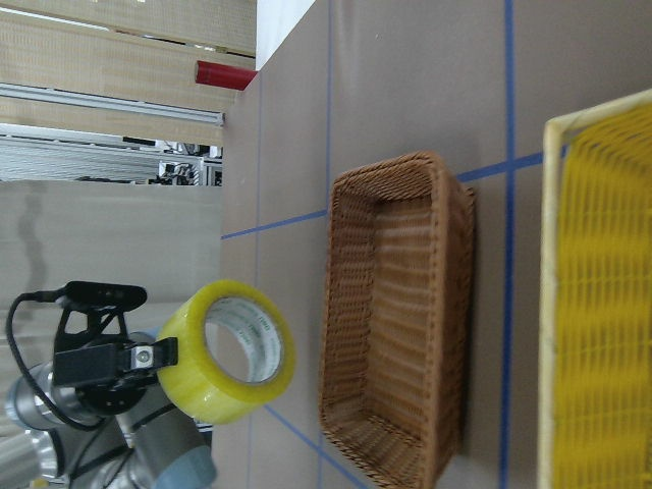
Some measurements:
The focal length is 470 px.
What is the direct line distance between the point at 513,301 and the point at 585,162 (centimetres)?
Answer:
about 15.7 centimetres
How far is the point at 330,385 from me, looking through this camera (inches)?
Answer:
about 25.0 inches
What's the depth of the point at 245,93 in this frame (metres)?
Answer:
about 1.312 metres
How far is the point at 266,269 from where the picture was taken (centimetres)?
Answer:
about 109.6 centimetres
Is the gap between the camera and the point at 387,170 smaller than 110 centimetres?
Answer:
yes
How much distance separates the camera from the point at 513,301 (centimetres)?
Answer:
about 42.8 centimetres
